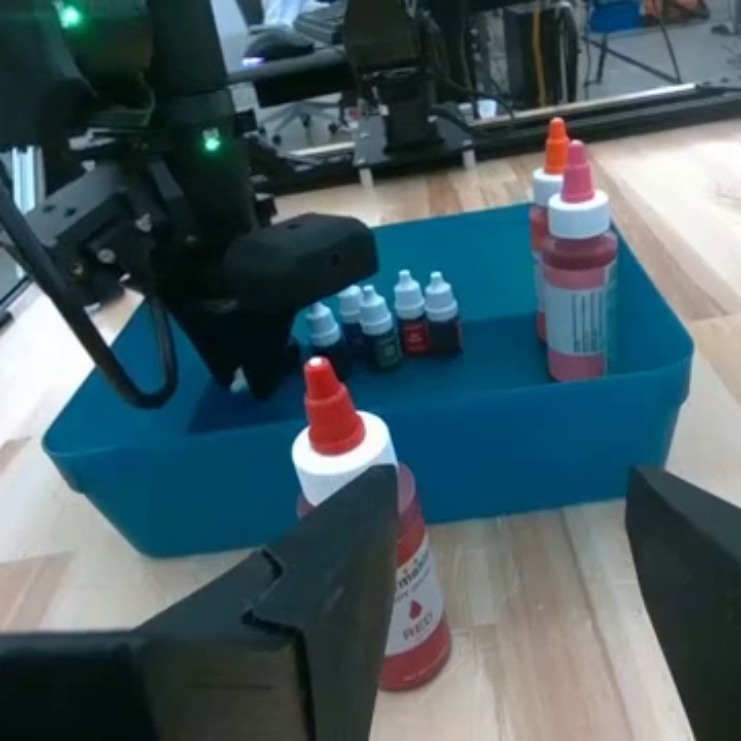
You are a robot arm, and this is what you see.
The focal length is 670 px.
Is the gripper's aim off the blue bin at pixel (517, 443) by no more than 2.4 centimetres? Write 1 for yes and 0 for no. 0
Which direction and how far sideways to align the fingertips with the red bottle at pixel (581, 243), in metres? Approximately 0.048 metres to the right.
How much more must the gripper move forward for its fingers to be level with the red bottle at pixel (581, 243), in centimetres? 20.6 centimetres ahead.
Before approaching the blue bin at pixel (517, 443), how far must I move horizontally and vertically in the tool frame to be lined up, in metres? Move the gripper 0.015 metres to the right and 0.058 metres down.
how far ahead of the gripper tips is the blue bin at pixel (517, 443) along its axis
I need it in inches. Close to 5.2 inches.
